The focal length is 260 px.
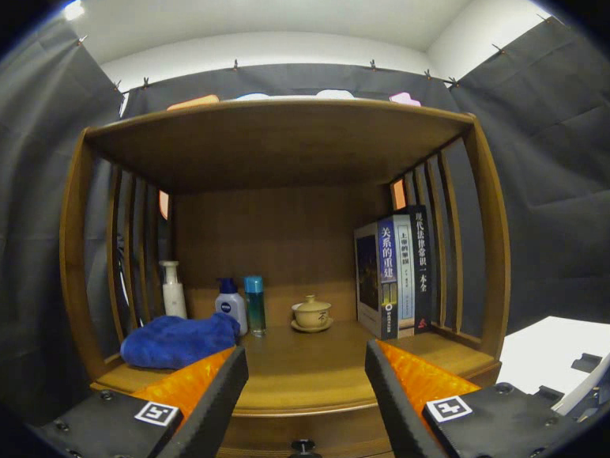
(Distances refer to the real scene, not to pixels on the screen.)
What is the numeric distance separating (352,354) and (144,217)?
0.481 meters

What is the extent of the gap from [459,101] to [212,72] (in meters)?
1.445

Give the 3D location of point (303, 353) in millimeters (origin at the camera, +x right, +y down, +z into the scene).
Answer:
(-2, 234, 373)

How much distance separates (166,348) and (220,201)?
1.349 feet

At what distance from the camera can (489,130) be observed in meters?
0.976

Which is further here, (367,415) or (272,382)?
(272,382)

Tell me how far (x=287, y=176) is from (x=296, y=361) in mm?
406

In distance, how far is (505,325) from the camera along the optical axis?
227mm

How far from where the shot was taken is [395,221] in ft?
1.359

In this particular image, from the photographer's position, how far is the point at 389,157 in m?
0.427

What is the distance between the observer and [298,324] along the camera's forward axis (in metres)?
0.503

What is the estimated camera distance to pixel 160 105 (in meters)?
1.023

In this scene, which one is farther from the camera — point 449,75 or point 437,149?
point 449,75

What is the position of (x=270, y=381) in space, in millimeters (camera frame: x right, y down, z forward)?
(-45, 227, 272)

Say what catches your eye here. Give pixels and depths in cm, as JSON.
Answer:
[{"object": "cabinet", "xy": [284, 264], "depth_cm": 57.3}]

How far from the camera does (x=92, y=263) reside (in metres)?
0.696

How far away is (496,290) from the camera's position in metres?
0.252

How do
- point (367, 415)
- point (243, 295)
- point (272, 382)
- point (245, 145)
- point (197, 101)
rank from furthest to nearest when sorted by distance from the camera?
1. point (197, 101)
2. point (243, 295)
3. point (245, 145)
4. point (272, 382)
5. point (367, 415)
